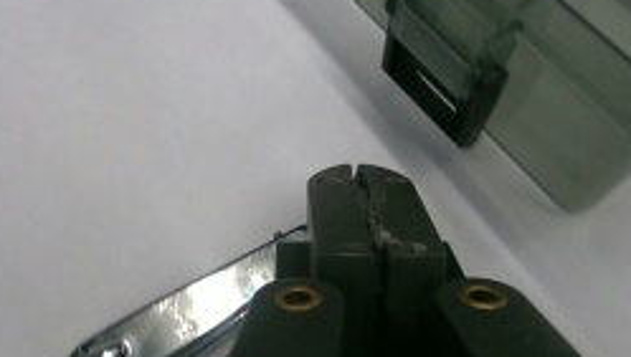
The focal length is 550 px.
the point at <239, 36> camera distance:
0.13 m.
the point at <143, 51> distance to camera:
0.13 m.
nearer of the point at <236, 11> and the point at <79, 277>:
The point at <79, 277>.
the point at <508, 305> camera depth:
0.07 m.
